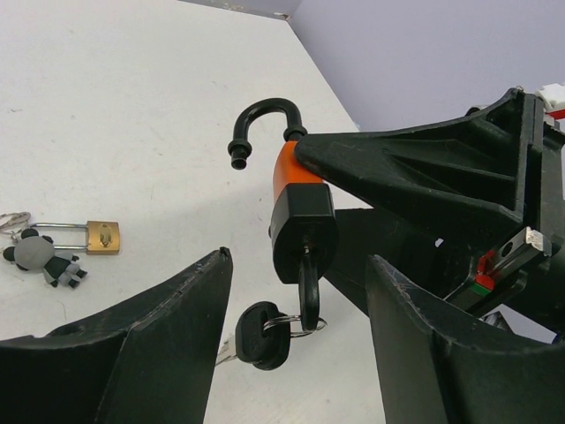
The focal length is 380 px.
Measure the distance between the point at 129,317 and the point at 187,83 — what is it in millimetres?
499

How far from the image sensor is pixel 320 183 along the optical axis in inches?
5.42

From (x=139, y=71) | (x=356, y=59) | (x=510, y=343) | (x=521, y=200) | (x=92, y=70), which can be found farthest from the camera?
(x=356, y=59)

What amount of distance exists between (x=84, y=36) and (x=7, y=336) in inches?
14.00

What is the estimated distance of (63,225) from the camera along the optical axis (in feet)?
1.150

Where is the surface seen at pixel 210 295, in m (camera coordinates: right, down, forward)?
(-0.023, 0.027, 0.123)

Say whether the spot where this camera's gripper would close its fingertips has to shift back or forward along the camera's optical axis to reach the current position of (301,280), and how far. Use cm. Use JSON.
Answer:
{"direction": "back", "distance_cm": 1.8}

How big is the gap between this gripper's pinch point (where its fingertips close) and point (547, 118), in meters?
0.136

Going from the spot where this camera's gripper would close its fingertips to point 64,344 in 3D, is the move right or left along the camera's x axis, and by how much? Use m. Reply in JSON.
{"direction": "left", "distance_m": 0.039}

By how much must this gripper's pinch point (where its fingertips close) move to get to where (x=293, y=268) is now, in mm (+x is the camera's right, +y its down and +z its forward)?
(-1, 2, -10)

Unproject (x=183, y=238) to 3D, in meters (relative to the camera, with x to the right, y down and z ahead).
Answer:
(-0.104, 0.029, 0.411)

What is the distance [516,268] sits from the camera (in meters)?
0.129

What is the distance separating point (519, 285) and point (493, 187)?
1.43 inches

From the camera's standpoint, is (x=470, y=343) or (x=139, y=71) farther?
(x=139, y=71)

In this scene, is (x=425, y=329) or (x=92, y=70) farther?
(x=92, y=70)

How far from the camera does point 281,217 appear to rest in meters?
0.133

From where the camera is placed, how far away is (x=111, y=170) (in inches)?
15.97

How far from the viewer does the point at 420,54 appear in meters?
0.665

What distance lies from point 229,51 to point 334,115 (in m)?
0.213

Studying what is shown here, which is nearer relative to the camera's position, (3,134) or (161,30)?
(3,134)

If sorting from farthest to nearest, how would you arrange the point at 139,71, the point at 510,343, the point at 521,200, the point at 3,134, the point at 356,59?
the point at 356,59, the point at 139,71, the point at 3,134, the point at 521,200, the point at 510,343

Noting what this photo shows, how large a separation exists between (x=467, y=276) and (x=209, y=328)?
0.319 feet

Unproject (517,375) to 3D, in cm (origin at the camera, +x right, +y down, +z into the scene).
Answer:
(2.7, 1.9, 4.2)

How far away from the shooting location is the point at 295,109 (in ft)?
0.568

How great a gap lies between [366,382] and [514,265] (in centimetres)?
36.4

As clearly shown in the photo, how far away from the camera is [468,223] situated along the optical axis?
0.405 ft

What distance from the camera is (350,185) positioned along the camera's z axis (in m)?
0.138
